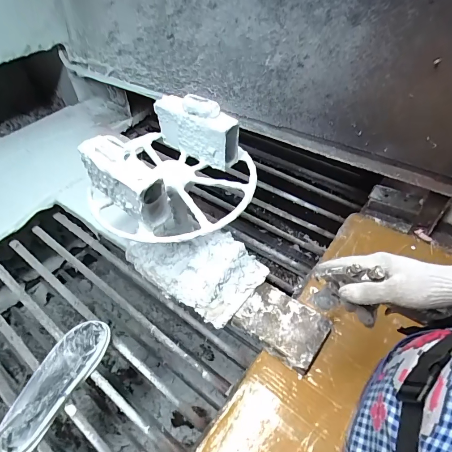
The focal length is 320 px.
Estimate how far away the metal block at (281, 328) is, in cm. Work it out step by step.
Endpoints: (246, 300), (320, 350)
Actual size: about 17.2 cm
Size in the image = sqrt((320 - 246)^2 + (350 - 300)^2) = 89 px
Depth = focal length * actual size / size in the image = 320 * 17.2 / 89 = 61.8 cm
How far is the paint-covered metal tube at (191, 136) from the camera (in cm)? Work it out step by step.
Endpoints: (153, 105), (238, 147)
Actual size: about 16.4 cm
Size in the image = sqrt((238 - 153)^2 + (147 - 105)^2) = 95 px
Depth = focal length * actual size / size in the image = 320 * 16.4 / 95 = 55.2 cm
